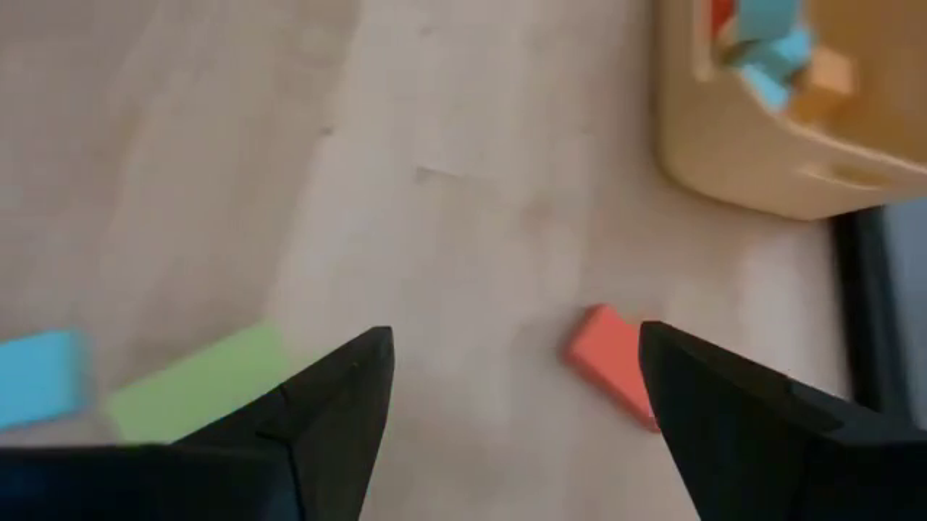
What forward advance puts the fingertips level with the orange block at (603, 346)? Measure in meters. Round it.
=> 0.09 m.
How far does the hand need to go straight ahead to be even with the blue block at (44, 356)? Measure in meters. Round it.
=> 0.04 m.
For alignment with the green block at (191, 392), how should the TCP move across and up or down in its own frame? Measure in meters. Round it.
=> 0.11 m to the left; 0.05 m down.
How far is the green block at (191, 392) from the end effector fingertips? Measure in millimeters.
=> 128 mm.
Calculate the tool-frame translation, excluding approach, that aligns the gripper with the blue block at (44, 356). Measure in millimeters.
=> 155 mm to the left; 31 mm down.
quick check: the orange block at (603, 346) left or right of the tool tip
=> Right.
